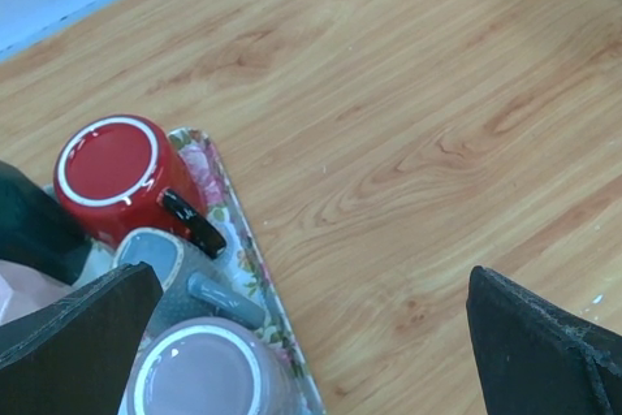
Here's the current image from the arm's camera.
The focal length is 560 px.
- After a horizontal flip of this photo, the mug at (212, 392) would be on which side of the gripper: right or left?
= right
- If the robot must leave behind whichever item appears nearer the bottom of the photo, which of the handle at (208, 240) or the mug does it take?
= the handle
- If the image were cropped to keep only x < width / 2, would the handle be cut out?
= no
